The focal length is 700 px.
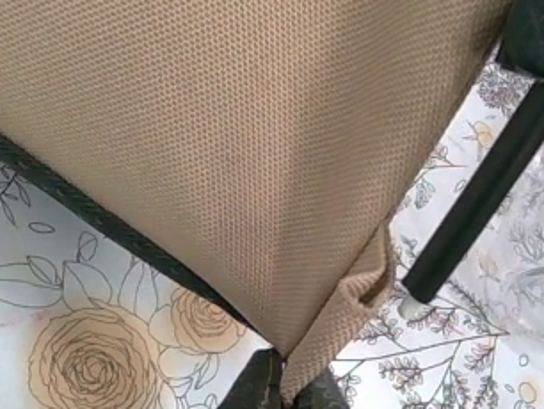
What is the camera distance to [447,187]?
30.6 centimetres

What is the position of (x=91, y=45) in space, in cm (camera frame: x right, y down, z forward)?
(-3.2, -2.8, 12.7)

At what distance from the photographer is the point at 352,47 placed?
0.122m

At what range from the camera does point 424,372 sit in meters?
0.255

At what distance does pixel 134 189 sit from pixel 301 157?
35 millimetres

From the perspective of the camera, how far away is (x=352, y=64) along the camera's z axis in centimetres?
12.2

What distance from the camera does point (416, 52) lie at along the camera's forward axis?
11.2 centimetres

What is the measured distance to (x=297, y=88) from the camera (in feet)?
0.418

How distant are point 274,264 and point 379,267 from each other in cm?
2.5

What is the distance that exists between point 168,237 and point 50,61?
0.040 metres

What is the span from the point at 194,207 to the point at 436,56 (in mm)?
55

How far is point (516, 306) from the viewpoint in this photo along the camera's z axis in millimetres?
270

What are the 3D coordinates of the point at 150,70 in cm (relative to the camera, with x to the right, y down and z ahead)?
(-2.2, -2.4, 12.8)

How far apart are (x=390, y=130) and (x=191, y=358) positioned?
0.414ft

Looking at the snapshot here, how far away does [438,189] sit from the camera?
30.2 cm

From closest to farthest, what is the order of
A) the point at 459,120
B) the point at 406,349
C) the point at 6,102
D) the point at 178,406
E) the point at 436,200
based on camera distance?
1. the point at 6,102
2. the point at 178,406
3. the point at 406,349
4. the point at 436,200
5. the point at 459,120

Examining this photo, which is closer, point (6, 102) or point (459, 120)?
point (6, 102)

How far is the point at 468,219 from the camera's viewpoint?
116mm

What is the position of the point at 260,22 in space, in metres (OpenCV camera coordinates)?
(-0.002, -0.031, 0.124)

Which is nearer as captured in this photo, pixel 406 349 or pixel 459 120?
pixel 406 349

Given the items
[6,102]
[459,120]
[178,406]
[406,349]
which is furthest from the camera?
[459,120]

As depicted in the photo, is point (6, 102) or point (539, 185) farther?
point (539, 185)

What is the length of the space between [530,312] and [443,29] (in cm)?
19.0
